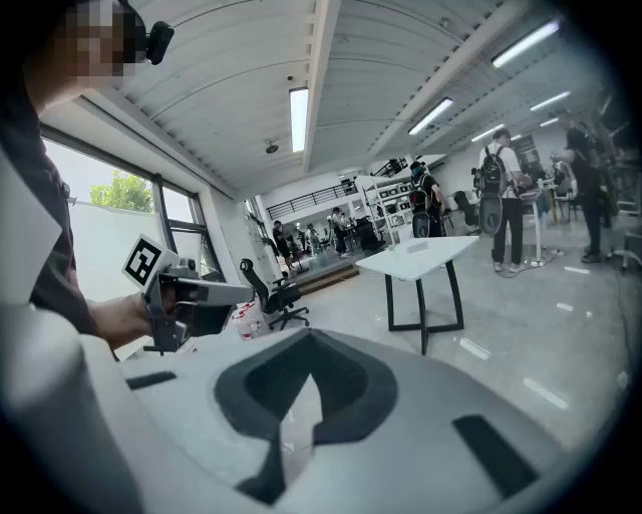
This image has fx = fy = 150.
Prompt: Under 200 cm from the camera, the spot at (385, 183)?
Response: No

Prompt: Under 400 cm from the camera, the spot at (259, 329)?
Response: Yes

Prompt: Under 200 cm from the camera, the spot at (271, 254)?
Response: No

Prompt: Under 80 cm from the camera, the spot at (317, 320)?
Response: No

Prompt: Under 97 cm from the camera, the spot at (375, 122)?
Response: No

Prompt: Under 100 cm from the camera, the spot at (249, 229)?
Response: No

